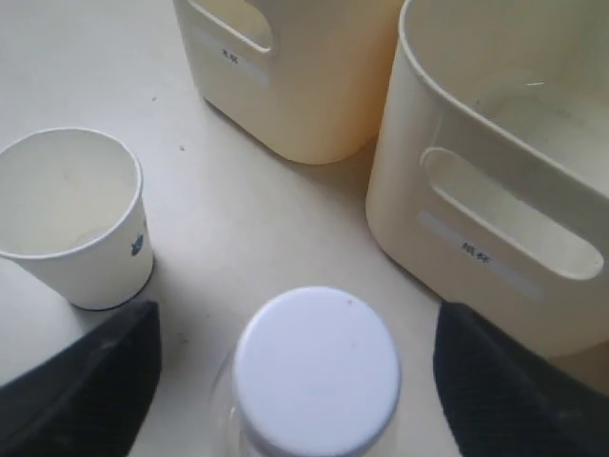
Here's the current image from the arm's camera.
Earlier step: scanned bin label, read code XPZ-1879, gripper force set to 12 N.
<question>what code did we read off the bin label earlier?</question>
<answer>XPZ-1879</answer>
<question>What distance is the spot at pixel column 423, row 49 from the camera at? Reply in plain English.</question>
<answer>The spot at pixel column 423, row 49 is at a depth of 9.8 inches.</answer>
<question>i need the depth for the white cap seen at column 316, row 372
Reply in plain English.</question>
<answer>The distance between the camera and the white cap seen at column 316, row 372 comes out to 4.1 inches.</answer>
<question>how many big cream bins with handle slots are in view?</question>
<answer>There are two of them.</answer>
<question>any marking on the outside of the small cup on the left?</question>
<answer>Yes, there's a small dark bluish mark on its side.</answer>
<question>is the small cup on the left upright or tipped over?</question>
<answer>It's upright, with its open end facing up.</answer>
